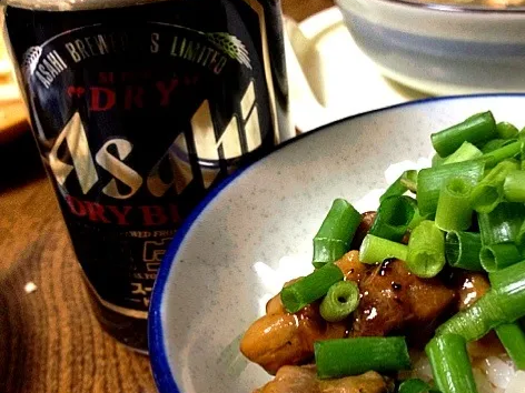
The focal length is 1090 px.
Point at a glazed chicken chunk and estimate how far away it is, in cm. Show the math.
Location: (369, 318)
Opposite edges: (240, 349), (478, 286)
Apparent size = sqrt((478 - 240)^2 + (349 - 286)^2) = 246 px
Actual size ≈ 4.9 cm
Distance = focal length * actual size / apparent size = 1090 * 4.9 / 246 = 21.7 cm
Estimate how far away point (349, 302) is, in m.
0.214
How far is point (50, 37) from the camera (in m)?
0.218
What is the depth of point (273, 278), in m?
0.253
